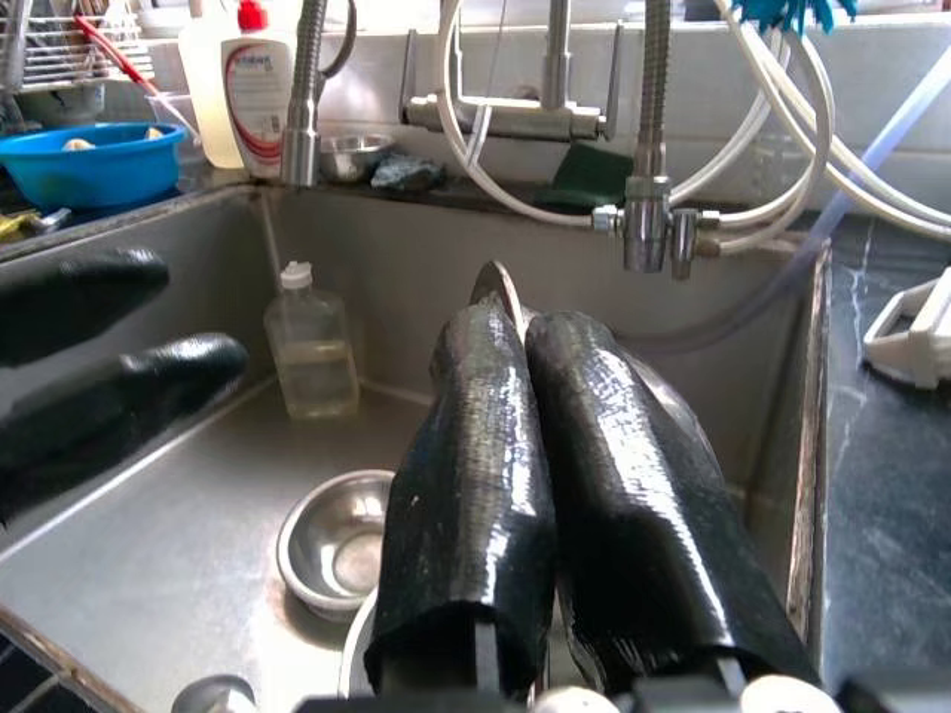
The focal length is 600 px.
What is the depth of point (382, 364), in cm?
64.7
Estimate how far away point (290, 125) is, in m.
0.363
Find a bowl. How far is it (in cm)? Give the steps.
Position in the image: (332, 534)
Edge pixels: (320, 615), (340, 475)
Size in the image = √((340 - 320)² + (615 - 475)²) = 141 px
Physical size ≈ 10.9 cm
Distance from the camera = focal length · physical size / size in the image = 600 · 10.9 / 141 = 46.4 cm
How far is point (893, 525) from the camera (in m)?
0.167
